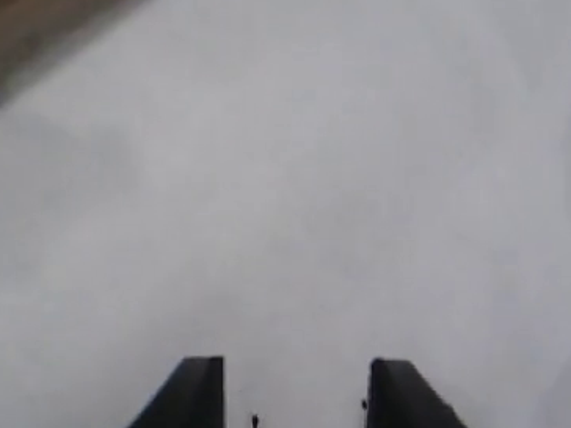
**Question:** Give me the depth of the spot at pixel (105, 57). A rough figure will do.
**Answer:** Roughly 0.25 meters from the viewpoint.

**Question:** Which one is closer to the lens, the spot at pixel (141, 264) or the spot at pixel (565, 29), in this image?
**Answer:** The spot at pixel (141, 264) is closest.

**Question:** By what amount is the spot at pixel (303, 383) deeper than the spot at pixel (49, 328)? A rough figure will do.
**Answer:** 0.03 meters behind.

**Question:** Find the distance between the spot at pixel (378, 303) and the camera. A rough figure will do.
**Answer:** About 0.28 meters from the camera.

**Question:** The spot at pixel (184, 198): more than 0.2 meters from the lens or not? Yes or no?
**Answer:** yes

